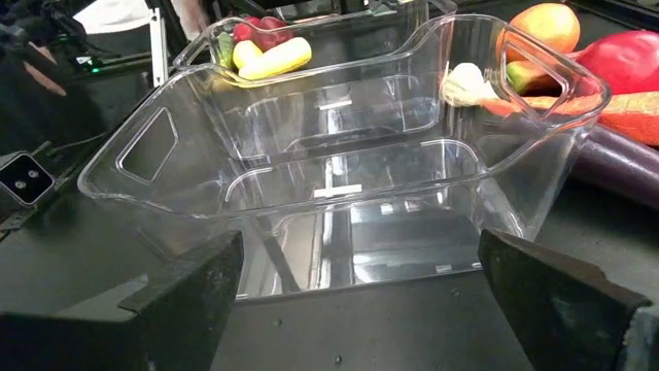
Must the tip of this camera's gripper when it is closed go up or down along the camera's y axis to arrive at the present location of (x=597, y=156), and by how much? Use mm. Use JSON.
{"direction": "up", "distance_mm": 40}

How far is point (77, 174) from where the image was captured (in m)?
0.396

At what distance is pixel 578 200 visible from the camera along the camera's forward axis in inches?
9.56

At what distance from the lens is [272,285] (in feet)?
0.734

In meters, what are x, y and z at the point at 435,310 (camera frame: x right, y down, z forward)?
(0.058, 0.073, 0.198)

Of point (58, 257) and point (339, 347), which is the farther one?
point (58, 257)

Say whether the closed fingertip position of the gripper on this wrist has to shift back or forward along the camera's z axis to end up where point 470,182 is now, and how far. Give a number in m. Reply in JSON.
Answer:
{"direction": "forward", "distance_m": 0.047}

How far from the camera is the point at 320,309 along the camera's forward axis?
211 millimetres

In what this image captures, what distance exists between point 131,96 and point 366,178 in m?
0.507

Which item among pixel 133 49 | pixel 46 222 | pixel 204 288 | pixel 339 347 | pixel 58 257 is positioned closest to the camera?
pixel 204 288

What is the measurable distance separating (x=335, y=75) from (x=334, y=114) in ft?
0.128

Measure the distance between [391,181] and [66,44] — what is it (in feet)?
2.541

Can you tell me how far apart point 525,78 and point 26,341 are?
1.306ft

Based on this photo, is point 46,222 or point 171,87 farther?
point 46,222

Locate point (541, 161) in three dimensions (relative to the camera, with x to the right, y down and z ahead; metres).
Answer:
(0.098, -0.013, 0.161)

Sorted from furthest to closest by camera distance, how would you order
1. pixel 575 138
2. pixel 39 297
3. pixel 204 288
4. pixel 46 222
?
pixel 46 222
pixel 39 297
pixel 575 138
pixel 204 288

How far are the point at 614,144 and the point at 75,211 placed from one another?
1.556 ft

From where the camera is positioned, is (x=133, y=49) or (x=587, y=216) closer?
(x=587, y=216)

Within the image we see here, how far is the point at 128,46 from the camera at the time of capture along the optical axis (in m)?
0.756

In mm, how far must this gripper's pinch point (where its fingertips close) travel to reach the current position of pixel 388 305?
112

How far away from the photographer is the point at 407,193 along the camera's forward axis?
153mm

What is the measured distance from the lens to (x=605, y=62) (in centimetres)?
28.8

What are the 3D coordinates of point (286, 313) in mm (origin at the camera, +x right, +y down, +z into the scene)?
(-32, 80, 212)

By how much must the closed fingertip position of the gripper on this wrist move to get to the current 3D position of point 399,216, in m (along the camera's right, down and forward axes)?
(0.024, -0.002, 0.080)

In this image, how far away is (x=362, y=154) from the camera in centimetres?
33.0

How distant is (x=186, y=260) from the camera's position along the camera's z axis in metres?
0.081
